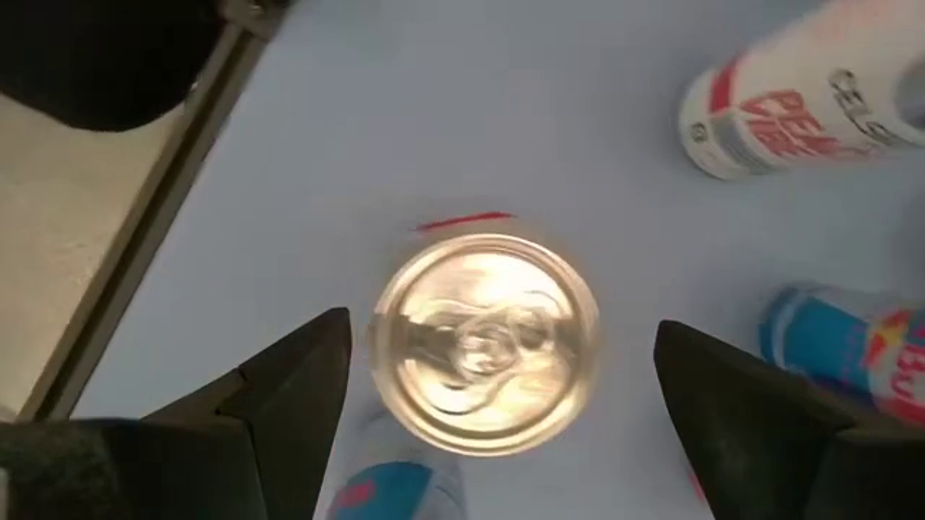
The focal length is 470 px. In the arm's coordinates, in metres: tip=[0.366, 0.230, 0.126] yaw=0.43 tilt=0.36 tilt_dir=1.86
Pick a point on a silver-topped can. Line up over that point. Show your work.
Silver-topped can: at (486, 344)
Where the gripper would land: (506, 334)
Error right in the picture: about -0.004 m
Error up in the picture: about -0.002 m
Picture right, in the arm's axes = (cos(yaw), sin(yaw)) = (cos(0.43), sin(0.43)) = (0.909, 0.417)
Picture up, in the arm's axes = (-sin(yaw), cos(yaw)) = (-0.417, 0.909)
Move = error right * picture right + error up * picture up = -0.004 * (0.909, 0.417) + (-0.002) * (-0.417, 0.909) = (-0.003, -0.003) m
Goal = tip + move = (0.366, 0.230) + (-0.003, -0.003) = (0.363, 0.227) m
Distance to move = sqrt((-0.003)^2 + (-0.003)^2) = 0.004 m
Lined up before the move (within 0.02 m)? 0.004 < 0.02, so yes
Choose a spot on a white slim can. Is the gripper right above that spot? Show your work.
White slim can: at (810, 100)
Where the gripper would land: (506, 334)
Error right in the picture: about 0.107 m
Error up in the picture: about 0.074 m
Picture right, in the arm's axes = (cos(yaw), sin(yaw)) = (cos(0.43), sin(0.43)) = (0.909, 0.417)
Picture up, in the arm's axes = (-sin(yaw), cos(yaw)) = (-0.417, 0.909)
Move = error right * picture right + error up * picture up = 0.107 * (0.909, 0.417) + 0.074 * (-0.417, 0.909) = (0.066, 0.112) m
Goal = tip + move = (0.366, 0.230) + (0.066, 0.112) = (0.432, 0.342) m
Distance to move = sqrt(0.066^2 + 0.112^2) = 0.130 m
Lined up (within 0.02 m)? 0.130 >= 0.02, so no
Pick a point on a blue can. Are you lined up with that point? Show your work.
Blue can: at (854, 347)
Where the gripper would land: (506, 334)
Error right in the picture: about 0.161 m
Error up in the picture: about -0.017 m
Picture right, in the arm's axes = (cos(yaw), sin(yaw)) = (cos(0.43), sin(0.43)) = (0.909, 0.417)
Picture up, in the arm's axes = (-sin(yaw), cos(yaw)) = (-0.417, 0.909)
Move = error right * picture right + error up * picture up = 0.161 * (0.909, 0.417) + (-0.017) * (-0.417, 0.909) = (0.153, 0.052) m
Goal = tip + move = (0.366, 0.230) + (0.153, 0.052) = (0.519, 0.282) m
Distance to move = sqrt(0.153^2 + 0.052^2) = 0.162 m
Lined up (within 0.02 m)? 0.162 >= 0.02, so no
